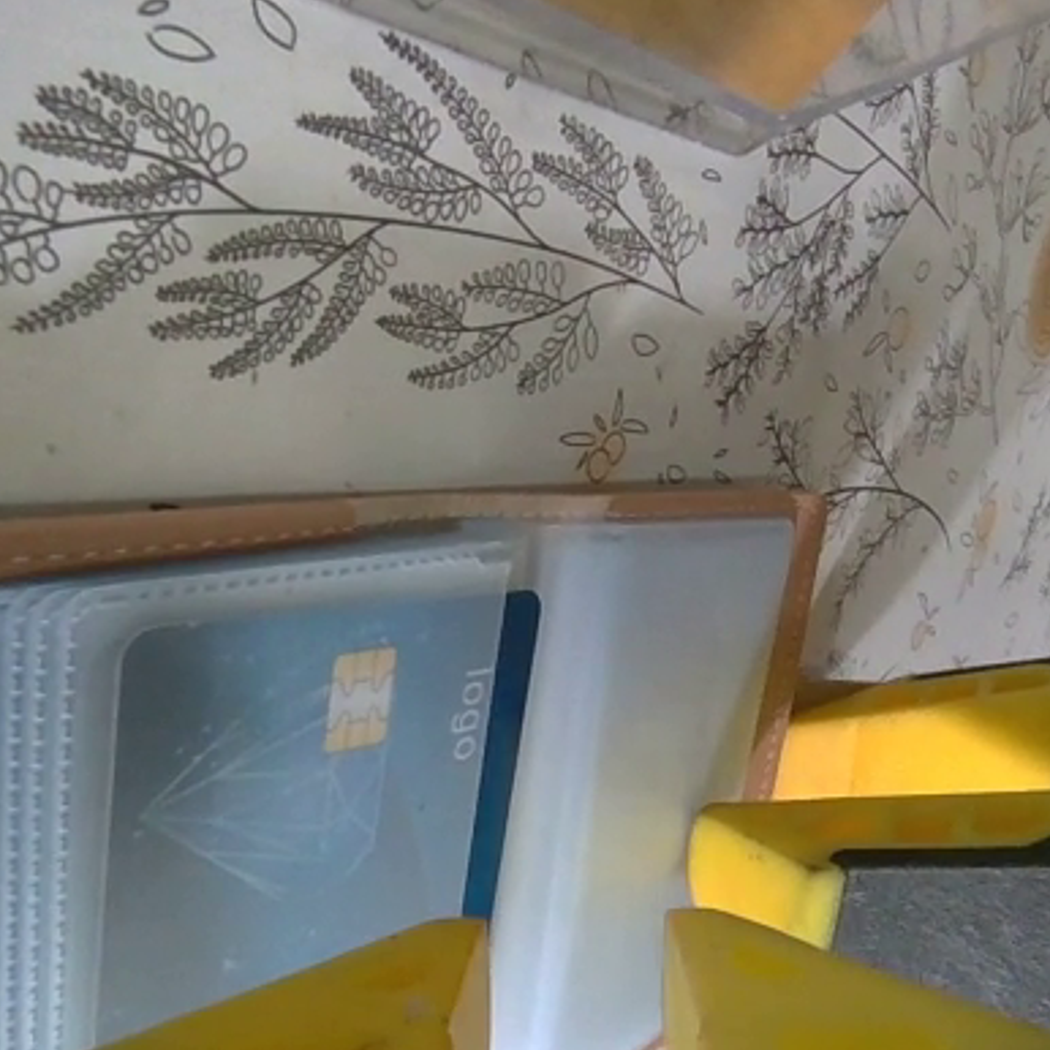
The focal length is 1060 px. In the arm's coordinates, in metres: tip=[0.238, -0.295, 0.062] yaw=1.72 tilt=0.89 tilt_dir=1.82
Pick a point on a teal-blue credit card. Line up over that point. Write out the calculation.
Teal-blue credit card: at (306, 795)
Going straight down, the gripper lands at: (308, 814)
Gap right in the picture ≈ 0.000 m
Gap up in the picture ≈ 0.002 m
Picture right, in the arm's axes = (cos(yaw), sin(yaw)) = (cos(1.72), sin(1.72)) = (-0.149, 0.989)
Picture up, in the arm's axes = (-sin(yaw), cos(yaw)) = (-0.989, -0.149)
Move = gap right · picture right + gap up · picture up = 0.000 · (-0.149, 0.989) + 0.002 · (-0.989, -0.149) = (-0.002, 0.000) m
Target = tip + move = (0.238, -0.295) + (-0.002, 0.000) = (0.236, -0.295) m
Length of the move = √((-0.002)² + 0.000²) = 0.002 m
Lined up to begin with (within 0.02 m)? 0.002 < 0.02, so yes
